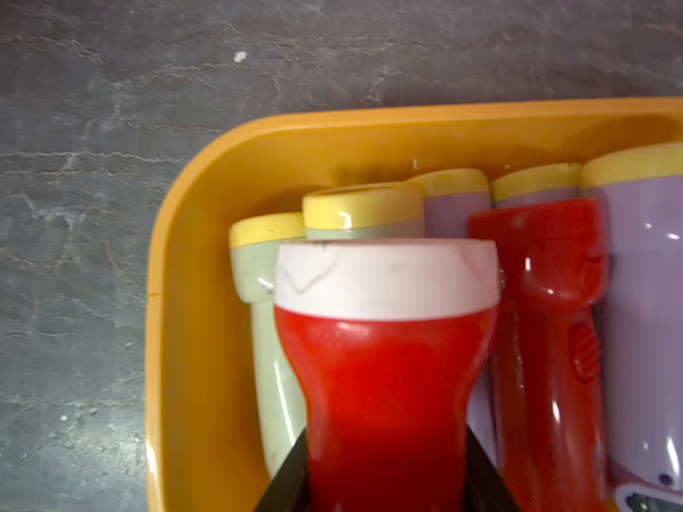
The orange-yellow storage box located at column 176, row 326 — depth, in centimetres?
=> 12.7 centimetres
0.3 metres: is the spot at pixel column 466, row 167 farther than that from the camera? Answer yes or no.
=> no
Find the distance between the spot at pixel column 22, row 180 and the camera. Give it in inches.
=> 8.1 inches
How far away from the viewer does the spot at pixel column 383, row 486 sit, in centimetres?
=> 6.3 centimetres
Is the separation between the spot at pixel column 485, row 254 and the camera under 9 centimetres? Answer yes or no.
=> yes
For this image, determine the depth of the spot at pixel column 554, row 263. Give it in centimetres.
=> 10.2 centimetres
